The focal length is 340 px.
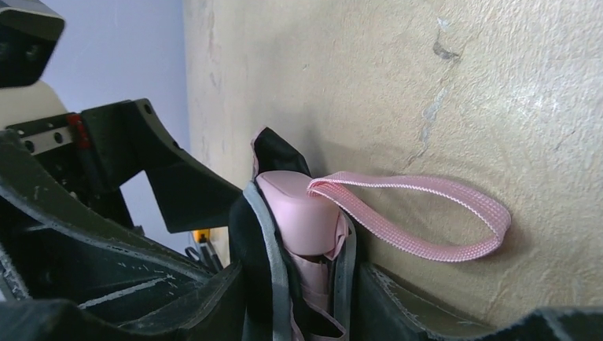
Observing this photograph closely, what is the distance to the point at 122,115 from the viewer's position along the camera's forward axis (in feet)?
0.763

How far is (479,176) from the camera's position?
0.317 ft

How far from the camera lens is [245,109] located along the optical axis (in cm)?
31.9

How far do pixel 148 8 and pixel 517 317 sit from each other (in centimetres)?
76.0

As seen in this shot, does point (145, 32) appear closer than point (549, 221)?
No

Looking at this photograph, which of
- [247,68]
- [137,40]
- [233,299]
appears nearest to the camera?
[233,299]

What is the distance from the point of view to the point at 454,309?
108 millimetres

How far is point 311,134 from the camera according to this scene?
19.6cm

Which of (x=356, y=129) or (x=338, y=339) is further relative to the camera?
(x=356, y=129)

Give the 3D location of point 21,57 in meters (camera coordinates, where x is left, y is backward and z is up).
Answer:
(0.136, -0.169, 0.055)

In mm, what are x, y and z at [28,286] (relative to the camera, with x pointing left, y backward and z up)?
(111, -139, -47)

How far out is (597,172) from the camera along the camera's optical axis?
0.231ft

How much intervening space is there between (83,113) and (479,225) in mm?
209

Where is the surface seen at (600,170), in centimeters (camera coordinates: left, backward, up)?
(-6.3, -7.0, 0.0)

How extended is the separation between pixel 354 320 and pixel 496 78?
101mm

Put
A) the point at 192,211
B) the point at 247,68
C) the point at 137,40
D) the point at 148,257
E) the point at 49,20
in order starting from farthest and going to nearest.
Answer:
1. the point at 137,40
2. the point at 247,68
3. the point at 192,211
4. the point at 49,20
5. the point at 148,257

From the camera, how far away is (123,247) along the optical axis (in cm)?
14.5

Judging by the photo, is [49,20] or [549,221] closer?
[549,221]

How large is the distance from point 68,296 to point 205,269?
0.061m

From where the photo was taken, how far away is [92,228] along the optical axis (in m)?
0.142

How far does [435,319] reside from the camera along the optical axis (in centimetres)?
7.7

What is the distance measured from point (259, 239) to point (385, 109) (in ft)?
0.234

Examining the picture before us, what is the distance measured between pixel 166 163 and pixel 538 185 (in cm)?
22.0
